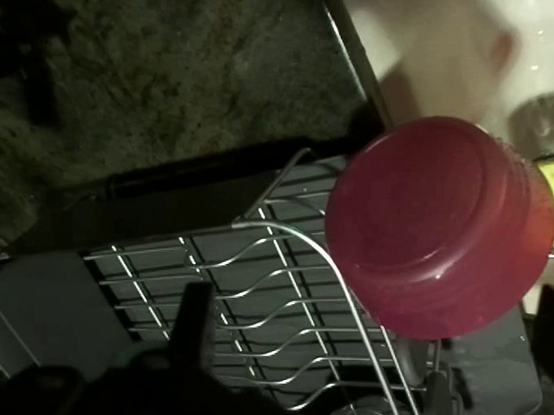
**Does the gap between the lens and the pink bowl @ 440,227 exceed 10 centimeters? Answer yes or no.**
Yes.

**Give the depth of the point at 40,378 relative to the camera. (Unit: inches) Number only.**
4.1

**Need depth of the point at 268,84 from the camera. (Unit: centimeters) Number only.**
44.4

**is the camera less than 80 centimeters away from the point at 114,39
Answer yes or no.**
Yes.

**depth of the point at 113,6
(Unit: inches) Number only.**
18.4

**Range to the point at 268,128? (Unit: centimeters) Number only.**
46.4

